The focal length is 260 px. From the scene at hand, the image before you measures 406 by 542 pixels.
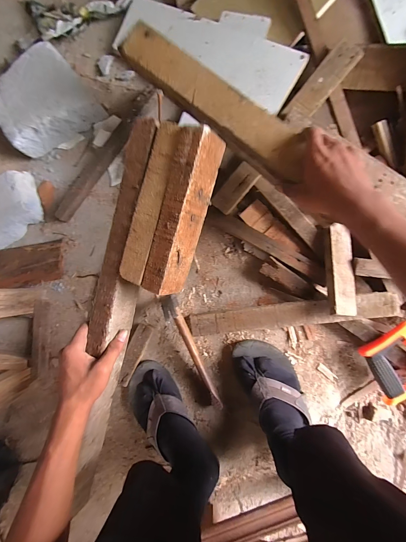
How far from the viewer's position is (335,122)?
50.3cm

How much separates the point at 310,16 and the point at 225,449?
0.874 meters

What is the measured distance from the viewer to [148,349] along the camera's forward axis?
0.562 metres

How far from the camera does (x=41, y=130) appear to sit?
54.9cm

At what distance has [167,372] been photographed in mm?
538

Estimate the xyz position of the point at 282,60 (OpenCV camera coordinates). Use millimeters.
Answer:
(146, -391, 488)

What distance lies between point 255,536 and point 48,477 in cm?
39.9

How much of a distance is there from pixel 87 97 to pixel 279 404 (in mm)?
732

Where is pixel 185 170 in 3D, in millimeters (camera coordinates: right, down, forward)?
(-22, -120, 309)

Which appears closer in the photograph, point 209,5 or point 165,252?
point 165,252

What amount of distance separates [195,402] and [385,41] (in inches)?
32.47

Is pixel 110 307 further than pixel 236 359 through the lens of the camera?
No

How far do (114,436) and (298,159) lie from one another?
2.123 feet

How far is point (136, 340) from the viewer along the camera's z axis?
0.538 meters

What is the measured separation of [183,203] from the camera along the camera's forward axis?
0.312 meters

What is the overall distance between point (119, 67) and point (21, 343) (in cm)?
68.4

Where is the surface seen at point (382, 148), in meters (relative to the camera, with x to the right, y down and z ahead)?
(0.342, -0.233, 0.508)

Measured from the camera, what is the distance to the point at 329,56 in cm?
48.8

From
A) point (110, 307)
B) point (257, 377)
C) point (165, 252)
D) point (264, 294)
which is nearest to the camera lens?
point (165, 252)

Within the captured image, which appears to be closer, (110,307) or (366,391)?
(110,307)

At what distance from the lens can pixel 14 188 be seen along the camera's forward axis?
531 mm

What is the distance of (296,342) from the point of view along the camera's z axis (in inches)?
21.10

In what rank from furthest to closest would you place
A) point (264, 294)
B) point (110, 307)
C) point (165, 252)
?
1. point (264, 294)
2. point (110, 307)
3. point (165, 252)
